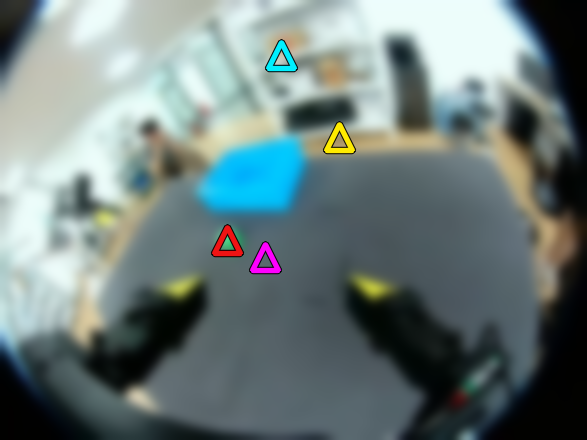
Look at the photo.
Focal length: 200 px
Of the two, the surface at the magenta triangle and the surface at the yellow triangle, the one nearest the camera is the surface at the magenta triangle.
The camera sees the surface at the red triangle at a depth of 35.5 centimeters.
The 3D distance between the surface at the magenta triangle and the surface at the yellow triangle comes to 180.9 centimeters.
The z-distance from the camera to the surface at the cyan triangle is 121.4 centimeters.
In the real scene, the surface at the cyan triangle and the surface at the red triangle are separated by 161.5 centimeters, point to point.
